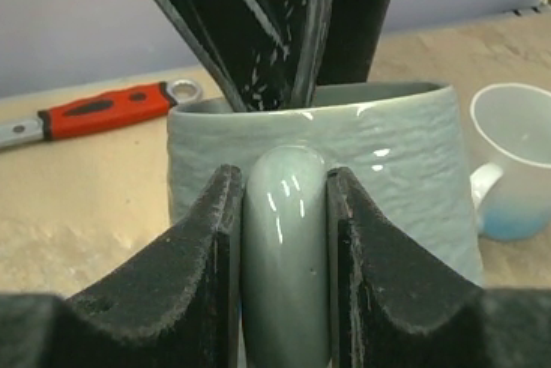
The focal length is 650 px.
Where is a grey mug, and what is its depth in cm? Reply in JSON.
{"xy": [380, 129], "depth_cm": 16.7}
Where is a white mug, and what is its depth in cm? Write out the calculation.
Location: (530, 126)
Endpoints: (530, 85), (533, 233)
Size in pixels = sqrt((533 - 530)^2 + (233 - 85)^2) = 148 px
Actual size ≈ 10.9 cm
Distance = focal length * actual size / size in pixels = 650 * 10.9 / 148 = 47.9 cm
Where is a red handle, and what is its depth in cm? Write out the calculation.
Location: (128, 107)
Endpoints: (44, 127), (170, 95)
Size in pixels = sqrt((170 - 44)^2 + (127 - 95)^2) = 130 px
Actual size ≈ 10.2 cm
Distance = focal length * actual size / size in pixels = 650 * 10.2 / 130 = 51.0 cm
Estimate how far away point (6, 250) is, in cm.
43.5
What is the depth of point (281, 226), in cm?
12.8
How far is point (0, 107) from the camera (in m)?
0.54
